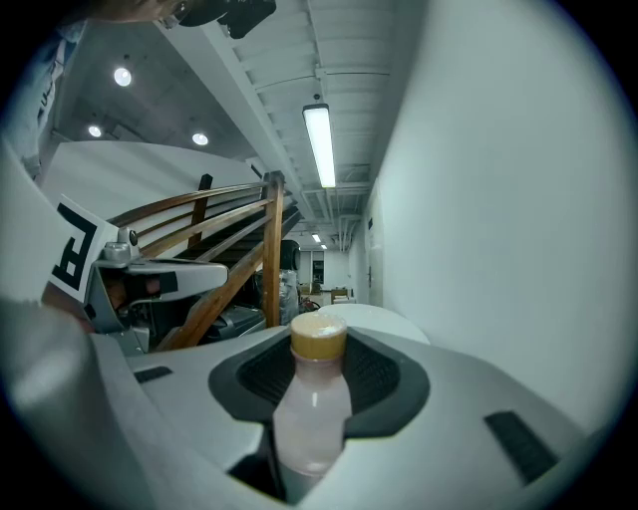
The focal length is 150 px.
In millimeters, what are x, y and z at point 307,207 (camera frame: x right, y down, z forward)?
(-227, -812, 2534)

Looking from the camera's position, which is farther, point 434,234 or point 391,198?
point 391,198

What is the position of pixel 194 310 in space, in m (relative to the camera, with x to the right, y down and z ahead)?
(-0.729, 0.324, 0.695)

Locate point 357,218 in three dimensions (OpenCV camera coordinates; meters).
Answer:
(0.693, -0.678, 2.756)

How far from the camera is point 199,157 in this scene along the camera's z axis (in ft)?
5.435

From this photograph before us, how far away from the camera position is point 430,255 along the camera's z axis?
0.607m

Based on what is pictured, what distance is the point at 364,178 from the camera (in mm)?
1952

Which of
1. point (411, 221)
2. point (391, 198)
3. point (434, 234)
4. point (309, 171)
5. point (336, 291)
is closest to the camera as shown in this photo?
point (434, 234)

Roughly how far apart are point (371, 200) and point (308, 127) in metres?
1.149

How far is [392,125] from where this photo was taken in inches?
31.87

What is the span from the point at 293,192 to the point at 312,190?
0.271m

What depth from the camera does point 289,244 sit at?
2.575 metres

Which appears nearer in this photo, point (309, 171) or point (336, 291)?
point (309, 171)

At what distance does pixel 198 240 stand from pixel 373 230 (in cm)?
227.6

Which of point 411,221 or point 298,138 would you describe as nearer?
point 411,221

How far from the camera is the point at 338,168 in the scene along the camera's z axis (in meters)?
1.770

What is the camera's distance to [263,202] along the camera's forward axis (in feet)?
4.176

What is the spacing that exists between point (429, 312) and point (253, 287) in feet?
5.781

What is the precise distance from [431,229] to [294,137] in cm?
146.2

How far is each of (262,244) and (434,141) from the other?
1.481m

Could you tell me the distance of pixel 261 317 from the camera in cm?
113.2

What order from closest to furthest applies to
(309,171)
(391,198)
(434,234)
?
(434,234) < (391,198) < (309,171)

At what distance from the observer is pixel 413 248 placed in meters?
0.779
